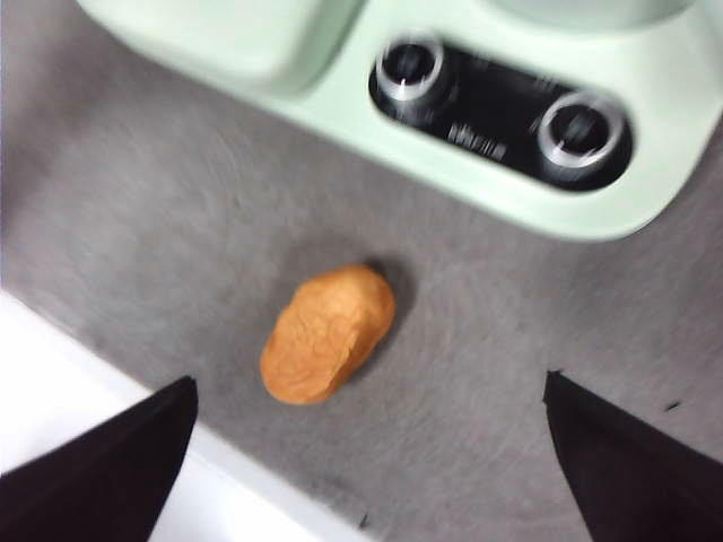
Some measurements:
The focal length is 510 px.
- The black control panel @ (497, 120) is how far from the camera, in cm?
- 25 cm.
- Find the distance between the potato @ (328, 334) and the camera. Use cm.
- 28 cm.
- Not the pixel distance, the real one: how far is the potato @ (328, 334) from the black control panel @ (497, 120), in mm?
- 140 mm.
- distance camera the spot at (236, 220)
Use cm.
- 35 cm.
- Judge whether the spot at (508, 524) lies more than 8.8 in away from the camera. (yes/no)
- Yes.
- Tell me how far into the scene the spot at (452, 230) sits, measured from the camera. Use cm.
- 31 cm.
